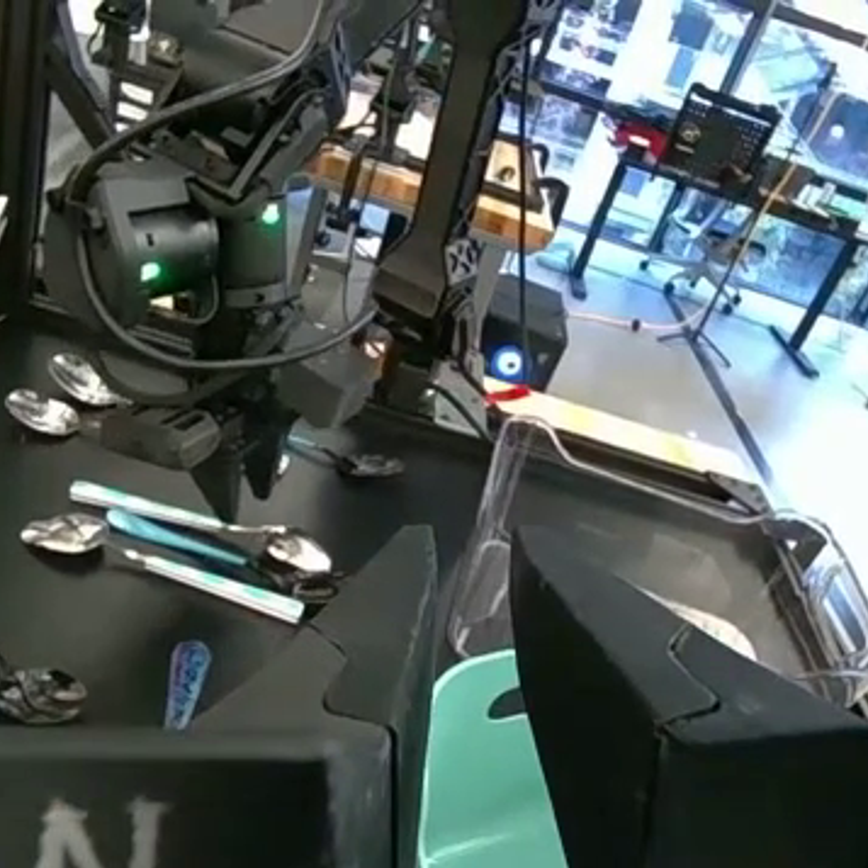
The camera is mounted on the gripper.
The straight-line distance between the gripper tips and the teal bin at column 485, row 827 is 0.335 m.
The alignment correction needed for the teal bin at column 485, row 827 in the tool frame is 0.025 m to the right and 0.268 m down.
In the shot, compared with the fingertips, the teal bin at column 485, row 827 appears lower.
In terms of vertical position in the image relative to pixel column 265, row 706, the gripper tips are further up.
